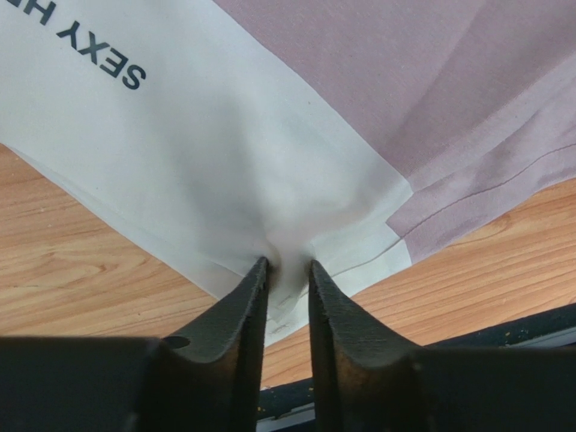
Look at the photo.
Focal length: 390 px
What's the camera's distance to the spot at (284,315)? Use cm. 16.0 centimeters
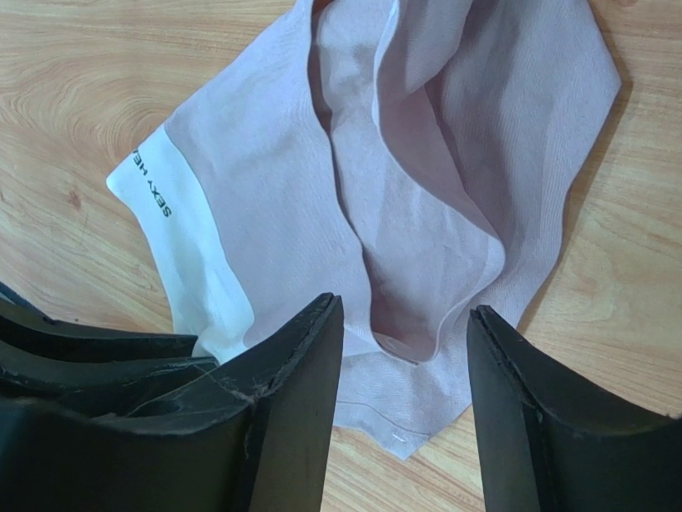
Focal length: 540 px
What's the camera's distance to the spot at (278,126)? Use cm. 25.0 centimeters
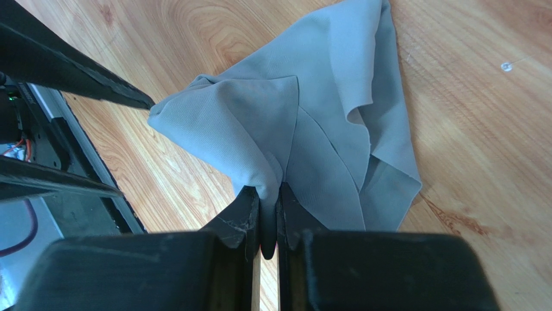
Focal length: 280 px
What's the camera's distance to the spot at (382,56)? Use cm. 11.1 centimeters
